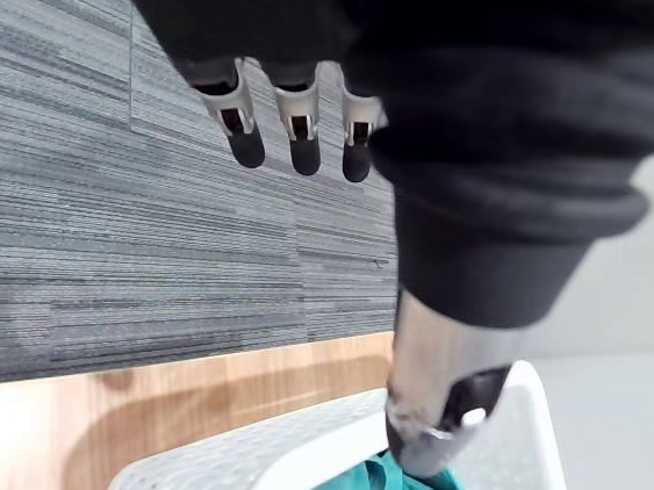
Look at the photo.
Is pixel (356, 431) nearer than 300 mm to the camera or not? Return a boolean.
True
Check whether the distance from the camera to pixel (227, 47) is below 35 mm. Return a boolean.
False
How far back from the lens is pixel (582, 308)? Tell me briefly.
Depth: 1152 mm.
Checking: how far is pixel (475, 417) from my camera right now? Tell me briefly.
Approximately 90 mm.
